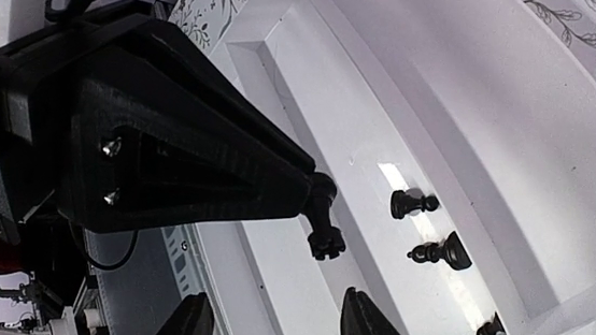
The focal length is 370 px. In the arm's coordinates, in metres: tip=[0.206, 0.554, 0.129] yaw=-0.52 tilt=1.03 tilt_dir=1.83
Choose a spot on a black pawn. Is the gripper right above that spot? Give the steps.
Black pawn: at (402, 204)
Going straight down, the gripper lands at: (437, 254)
Error right in the picture ≈ -0.019 m
Error up in the picture ≈ 0.026 m
Picture right, in the arm's axes = (cos(yaw), sin(yaw)) = (cos(-0.52), sin(-0.52)) = (0.868, -0.497)
Picture up, in the arm's axes = (-sin(yaw), cos(yaw)) = (0.497, 0.868)
Move = error right × picture right + error up × picture up = -0.019 × (0.868, -0.497) + 0.026 × (0.497, 0.868) = (-0.004, 0.032) m
New position = tip + move = (0.206, 0.554) + (-0.004, 0.032) = (0.202, 0.586) m
Distance to move = √((-0.004)² + 0.032²) = 0.032 m
Lined up (within 0.02 m)? 0.032 ≥ 0.02, so no
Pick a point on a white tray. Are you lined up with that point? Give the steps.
White tray: at (377, 43)
Going straight down, the gripper lands at: (437, 254)
Error right in the picture ≈ -0.030 m
Error up in the picture ≈ 0.121 m
Picture right, in the arm's axes = (cos(yaw), sin(yaw)) = (cos(-0.52), sin(-0.52)) = (0.868, -0.497)
Picture up, in the arm's axes = (-sin(yaw), cos(yaw)) = (0.497, 0.868)
Move = error right × picture right + error up × picture up = -0.030 × (0.868, -0.497) + 0.121 × (0.497, 0.868) = (0.034, 0.120) m
New position = tip + move = (0.206, 0.554) + (0.034, 0.120) = (0.240, 0.674) m
Distance to move = √(0.034² + 0.120²) = 0.125 m
Lined up (within 0.02 m)? 0.125 ≥ 0.02, so no
